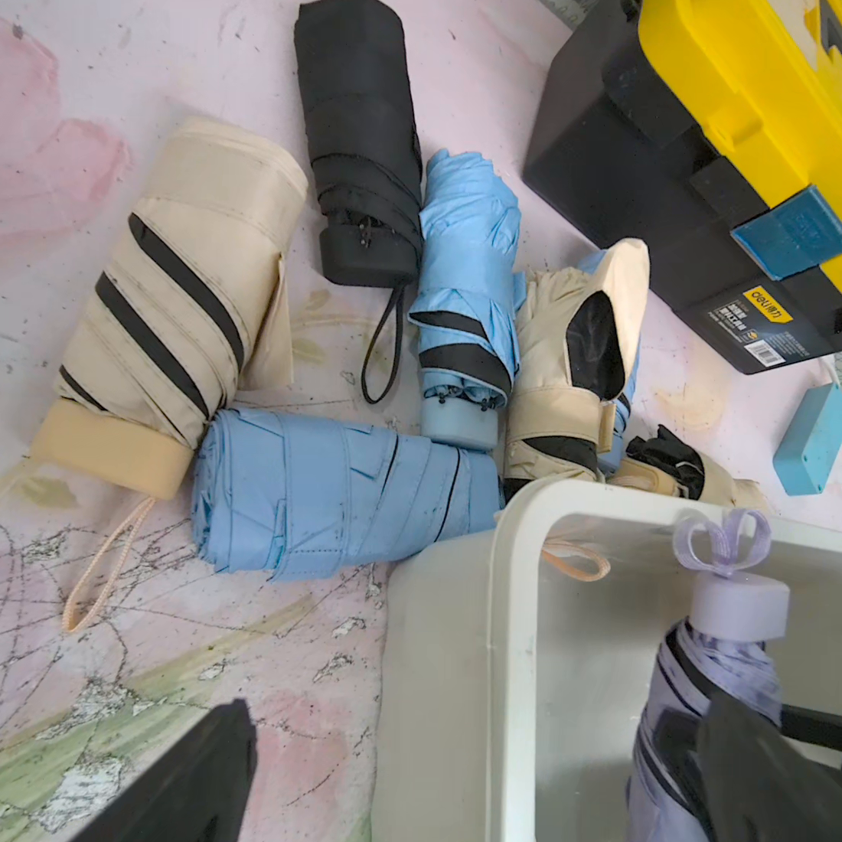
How big is the umbrella located at (460, 314) along its longest side (millimetres)?
~167 mm
I'm curious how wide the umbrella located at (460, 314) is. (in millimetres)
~61 mm
I'm wondering whether the small teal block located at (817, 429) is less wide than 100 mm. Write 1 for yes and 0 for no.
1
